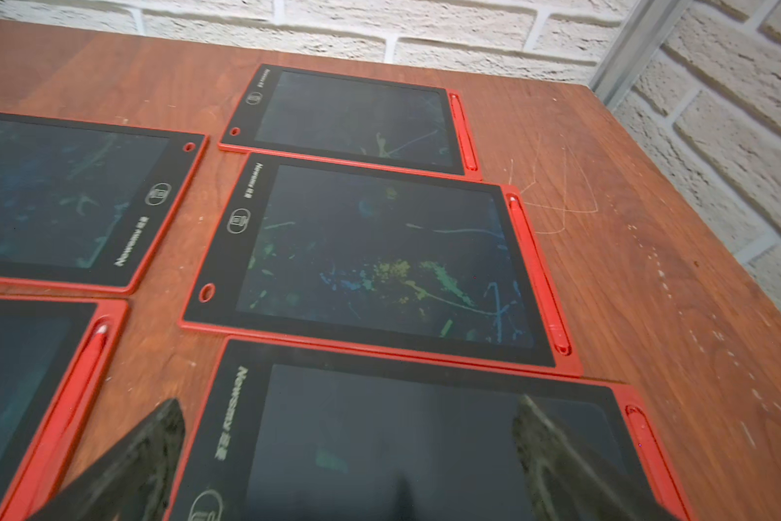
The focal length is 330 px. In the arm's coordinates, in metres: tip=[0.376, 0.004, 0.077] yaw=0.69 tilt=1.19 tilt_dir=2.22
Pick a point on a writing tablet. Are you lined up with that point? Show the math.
Writing tablet: pixel (361, 257)
Going straight down, the gripper lands at: (340, 460)
Gap right in the image ≈ 0.010 m
Gap up in the image ≈ 0.101 m
Image right, in the arm's axes = (cos(yaw), sin(yaw)) = (cos(0.69), sin(0.69)) = (0.771, 0.637)
Image up, in the arm's axes = (-sin(yaw), cos(yaw)) = (-0.637, 0.771)
Move = gap right × image right + gap up × image up = 0.010 × (0.771, 0.637) + 0.101 × (-0.637, 0.771) = (-0.057, 0.084) m
New position = tip + move = (0.376, 0.004) + (-0.057, 0.084) = (0.319, 0.088) m
Distance to move = √((-0.057)² + 0.084²) = 0.102 m
Lined up (within 0.02 m)? 0.102 ≥ 0.02, so no
